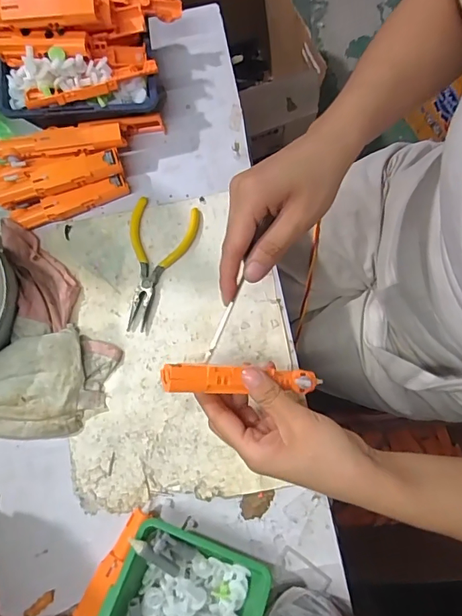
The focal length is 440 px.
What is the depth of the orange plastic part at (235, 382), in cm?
32.9
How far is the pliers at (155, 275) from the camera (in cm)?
42.7
